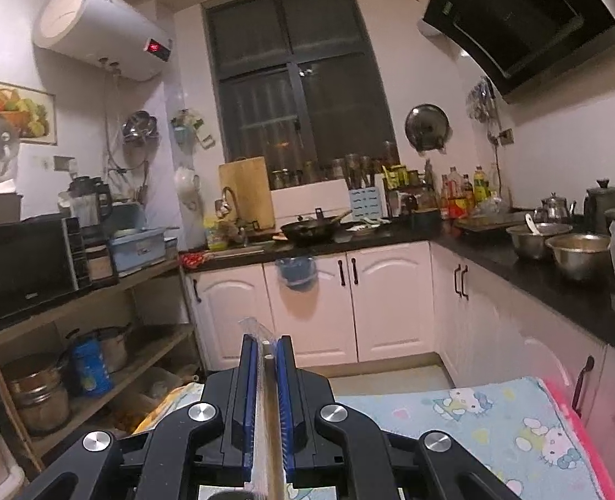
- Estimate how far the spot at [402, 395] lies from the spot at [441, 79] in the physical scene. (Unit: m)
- Roughly 2.06 m.
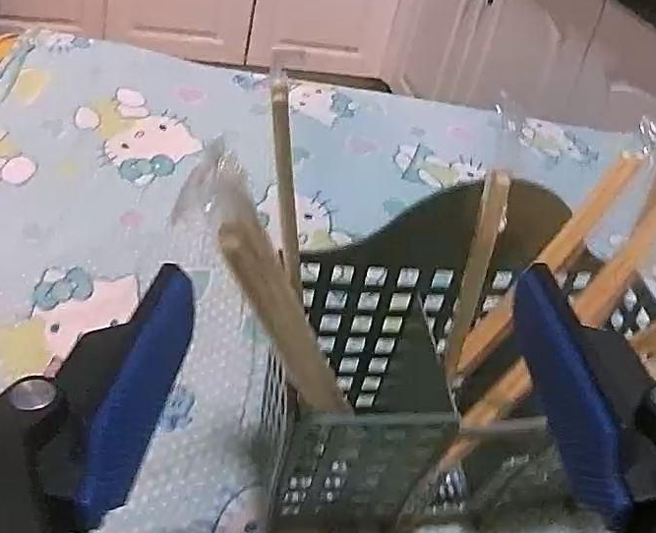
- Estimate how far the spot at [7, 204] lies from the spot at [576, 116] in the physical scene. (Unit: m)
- Roughly 0.85 m.
